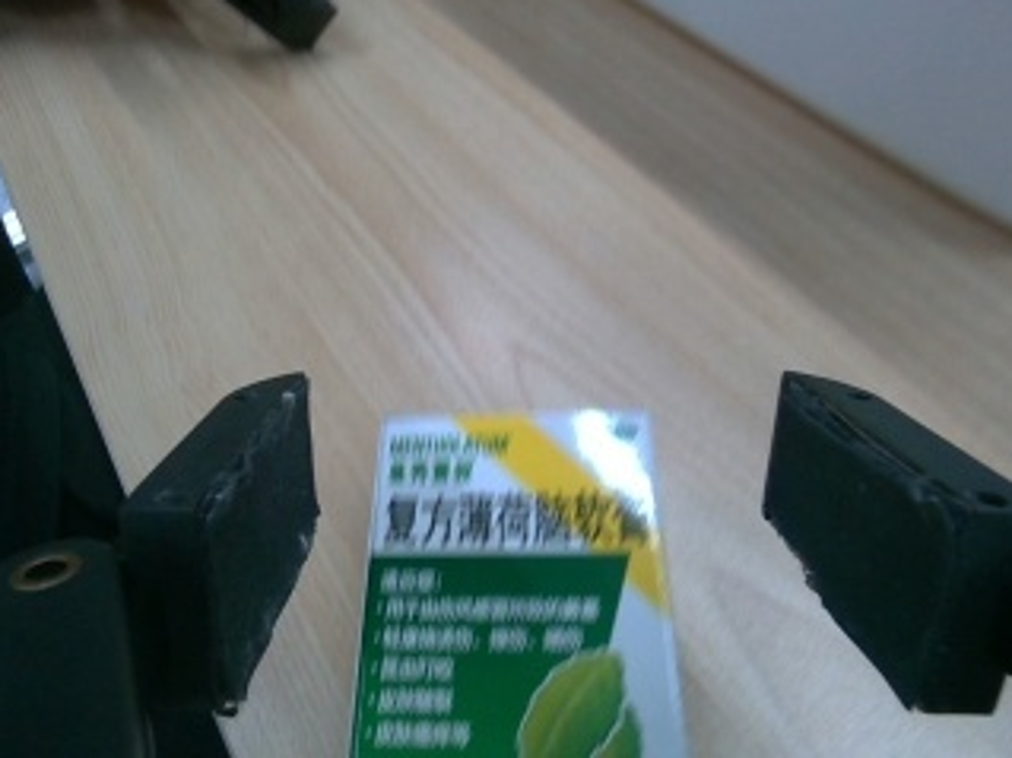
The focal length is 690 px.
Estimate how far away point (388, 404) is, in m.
0.175
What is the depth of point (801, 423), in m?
0.090
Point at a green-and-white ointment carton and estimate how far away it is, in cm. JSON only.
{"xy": [518, 632], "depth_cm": 10.0}
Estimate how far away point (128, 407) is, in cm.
18.4
